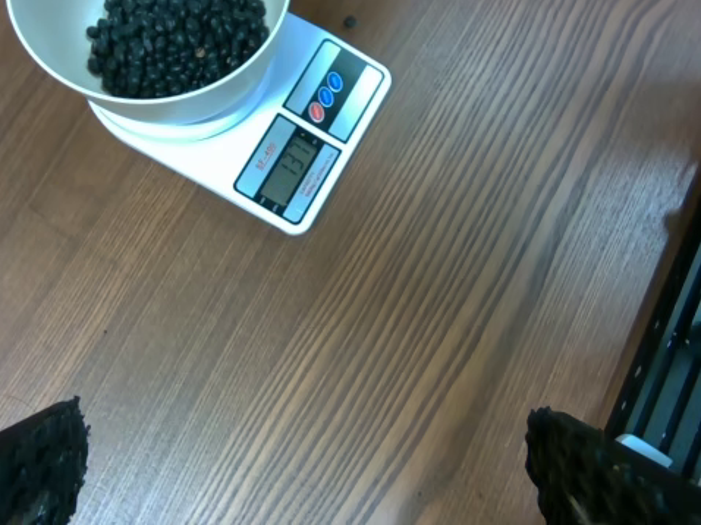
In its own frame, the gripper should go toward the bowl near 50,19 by 169 mm to the left and 79 mm up.
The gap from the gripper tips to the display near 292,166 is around 271 mm.
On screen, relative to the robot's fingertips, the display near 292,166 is higher.
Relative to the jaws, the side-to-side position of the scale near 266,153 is 38 mm to the left.
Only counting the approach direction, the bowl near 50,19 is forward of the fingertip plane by 263 mm.
